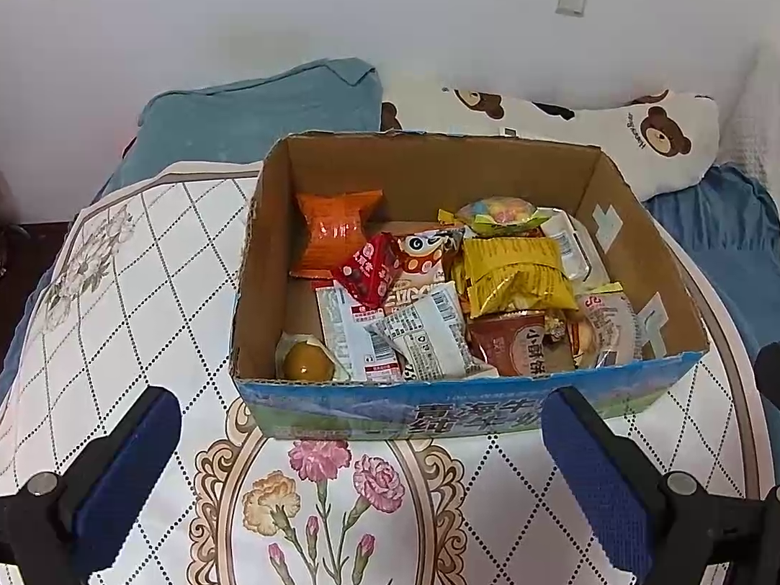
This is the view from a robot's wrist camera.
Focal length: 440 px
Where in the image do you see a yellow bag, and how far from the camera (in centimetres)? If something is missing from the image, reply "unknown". (515, 272), 30.5 cm
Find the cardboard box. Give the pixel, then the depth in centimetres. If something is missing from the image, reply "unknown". (644, 233), 31.3 cm
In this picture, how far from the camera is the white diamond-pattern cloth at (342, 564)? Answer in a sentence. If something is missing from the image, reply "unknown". The z-distance from the camera to the white diamond-pattern cloth at (342, 564) is 24.7 cm.
